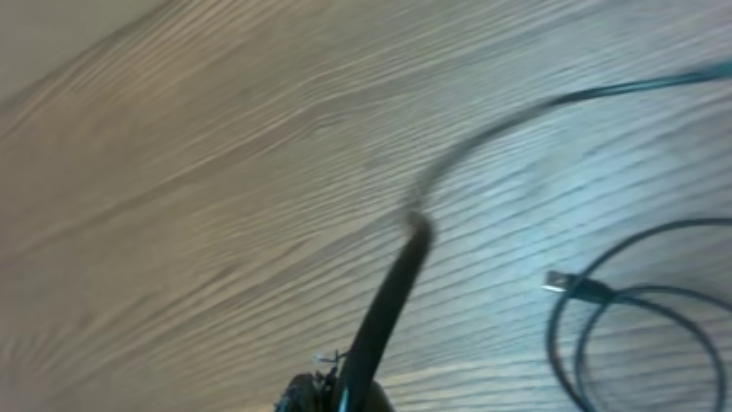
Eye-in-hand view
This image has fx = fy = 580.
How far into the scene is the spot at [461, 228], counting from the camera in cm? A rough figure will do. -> 42 centimeters
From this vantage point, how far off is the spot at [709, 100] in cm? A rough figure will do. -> 36 centimeters
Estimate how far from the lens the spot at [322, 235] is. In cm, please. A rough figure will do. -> 47 centimeters
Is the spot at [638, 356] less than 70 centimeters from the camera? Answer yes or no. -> yes
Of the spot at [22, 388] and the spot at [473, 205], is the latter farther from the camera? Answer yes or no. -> no
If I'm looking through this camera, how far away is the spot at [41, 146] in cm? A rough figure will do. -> 60 centimeters
